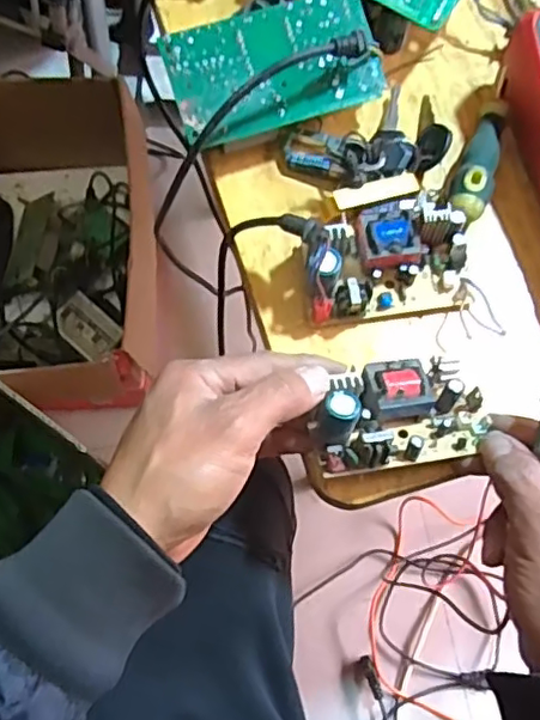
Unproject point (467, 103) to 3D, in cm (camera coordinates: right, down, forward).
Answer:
(12.5, -15.9, 46.9)

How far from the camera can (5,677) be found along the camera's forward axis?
0.25 metres

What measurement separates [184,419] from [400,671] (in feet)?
2.26

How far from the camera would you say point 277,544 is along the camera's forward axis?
423mm

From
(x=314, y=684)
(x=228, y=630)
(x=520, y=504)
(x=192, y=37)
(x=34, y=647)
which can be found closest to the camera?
(x=34, y=647)

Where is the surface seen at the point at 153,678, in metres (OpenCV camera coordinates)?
(-0.069, 0.190, 0.378)

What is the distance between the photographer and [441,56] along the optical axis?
1.575ft

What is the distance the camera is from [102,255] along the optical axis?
3.153 feet

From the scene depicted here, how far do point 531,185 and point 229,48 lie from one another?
0.656 ft

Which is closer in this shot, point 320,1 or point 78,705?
point 78,705

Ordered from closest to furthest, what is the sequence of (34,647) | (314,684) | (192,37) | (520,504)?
(34,647), (520,504), (192,37), (314,684)

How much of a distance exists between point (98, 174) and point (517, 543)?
33.03 inches

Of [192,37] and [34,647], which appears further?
[192,37]

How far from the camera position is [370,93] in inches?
17.48

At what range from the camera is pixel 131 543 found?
280mm

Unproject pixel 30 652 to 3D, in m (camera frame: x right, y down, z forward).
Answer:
(-0.098, 0.120, 0.261)

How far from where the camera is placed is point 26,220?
1005 mm

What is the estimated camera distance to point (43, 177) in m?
1.05

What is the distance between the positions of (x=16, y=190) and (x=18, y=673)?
0.91 meters

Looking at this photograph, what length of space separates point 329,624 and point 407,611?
4.13 inches

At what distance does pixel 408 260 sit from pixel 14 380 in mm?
469

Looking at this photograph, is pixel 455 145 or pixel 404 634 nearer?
pixel 455 145

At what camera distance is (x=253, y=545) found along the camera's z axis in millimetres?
413
